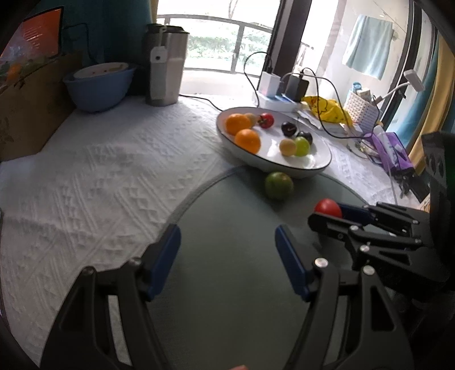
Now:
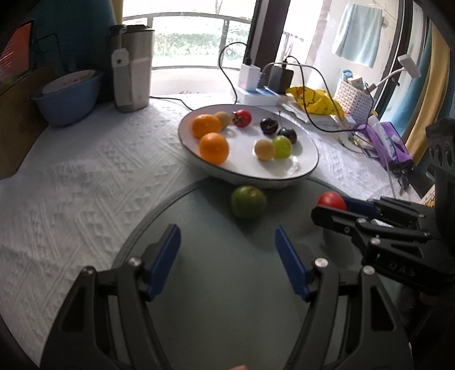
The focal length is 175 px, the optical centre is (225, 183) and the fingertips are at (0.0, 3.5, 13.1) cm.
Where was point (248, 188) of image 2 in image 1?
[280, 173]
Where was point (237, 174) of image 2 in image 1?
[270, 162]
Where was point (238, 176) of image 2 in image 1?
[271, 163]
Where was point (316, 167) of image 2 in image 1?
[329, 165]
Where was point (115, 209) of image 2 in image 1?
[159, 186]
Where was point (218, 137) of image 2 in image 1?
[252, 133]
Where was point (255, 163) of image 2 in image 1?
[280, 157]
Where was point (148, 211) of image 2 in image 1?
[191, 190]
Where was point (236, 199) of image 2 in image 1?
[270, 181]
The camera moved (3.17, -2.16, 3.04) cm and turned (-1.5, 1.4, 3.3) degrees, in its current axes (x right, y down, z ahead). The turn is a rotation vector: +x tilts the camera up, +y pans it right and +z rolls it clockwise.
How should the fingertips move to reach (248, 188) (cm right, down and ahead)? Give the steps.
In image 1: (280, 173)
Lens distortion: small
Corrected for the turn = (280, 173) rotated by (1.5, -1.4, -3.3) degrees = (275, 165)
Shift in x = 275 - 248 = 27 px
Pixels from centre = 275 - 225 = 50 px
Depth = (focal length · move right - pixels from centre · move ahead) / shift = (175 · 3.17 - 50 · 3.04) / 27 = (554.75 - 152) / 27 = 402.75 / 27 = 14.9 cm
Right of the camera = (x - centre x) · depth / focal length = (248 - 225) · 14.9 / 175 = 2.0 cm
Down from the camera = (y - centre y) · depth / focal length = (188 - 183) · 14.9 / 175 = 0.4 cm
From the fingertips = (right, down, depth) - fingertips = (2.0, 0.4, 14.9) - (0.0, 3.5, 13.1) = (2.0, -3.1, 1.8) cm
If I closed now, would that point be between the fingertips? no
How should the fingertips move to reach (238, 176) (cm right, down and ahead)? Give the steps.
In image 1: (271, 163)
Lens distortion: too large to triangulate
Depth by eye ≈ 14.6 cm
Right of the camera = (x - centre x) · depth / focal length = (238 - 225) · 14.6 / 175 = 1.1 cm
Down from the camera = (y - centre y) · depth / focal length = (176 - 183) · 14.6 / 175 = -0.6 cm
From the fingertips = (right, down, depth) - fingertips = (1.1, -0.6, 14.6) - (0.0, 3.5, 13.1) = (1.1, -4.1, 1.5) cm
If I closed now, would that point be between the fingertips? no
